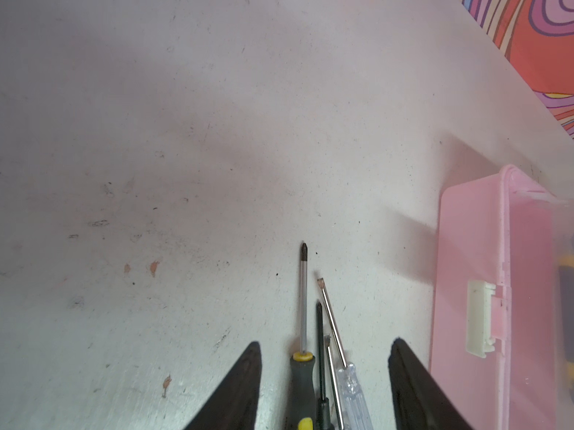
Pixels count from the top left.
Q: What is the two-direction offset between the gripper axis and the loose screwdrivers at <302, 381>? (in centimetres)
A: Left 1.3 cm and down 8.3 cm
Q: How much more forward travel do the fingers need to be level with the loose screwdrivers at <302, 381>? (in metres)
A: 0.043 m
